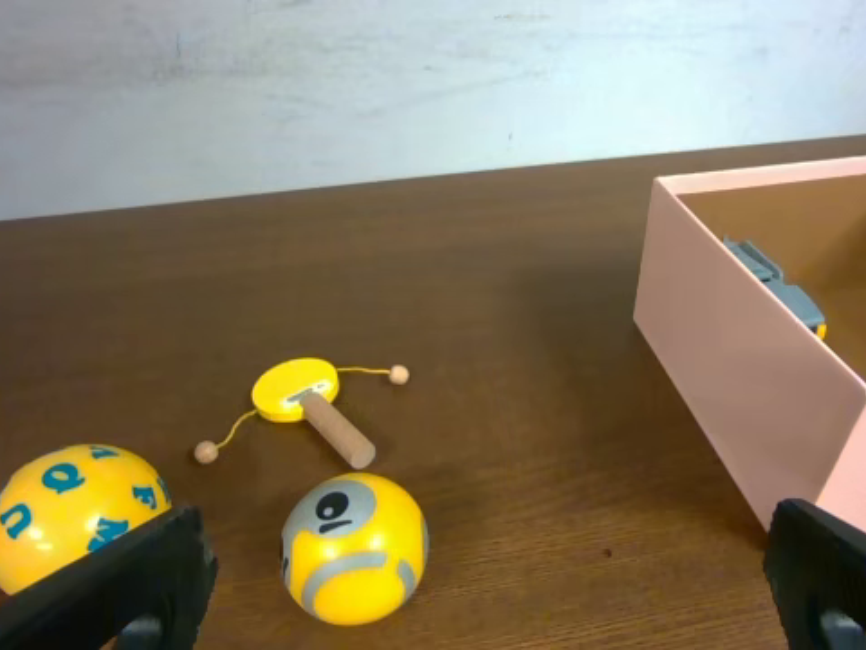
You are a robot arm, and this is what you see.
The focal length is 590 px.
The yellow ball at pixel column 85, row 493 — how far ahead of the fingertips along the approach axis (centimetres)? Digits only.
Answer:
10.1
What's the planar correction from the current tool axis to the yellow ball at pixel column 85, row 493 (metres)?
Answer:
left: 0.157 / down: 0.084
